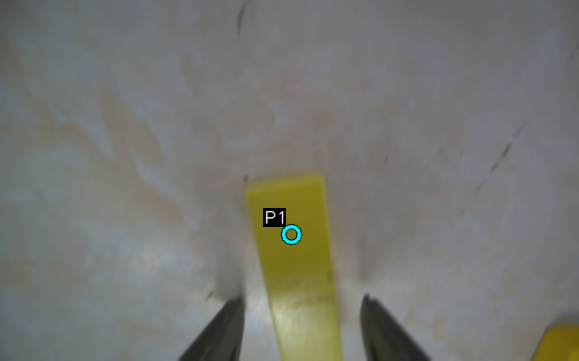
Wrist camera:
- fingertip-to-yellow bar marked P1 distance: 4.0 centimetres
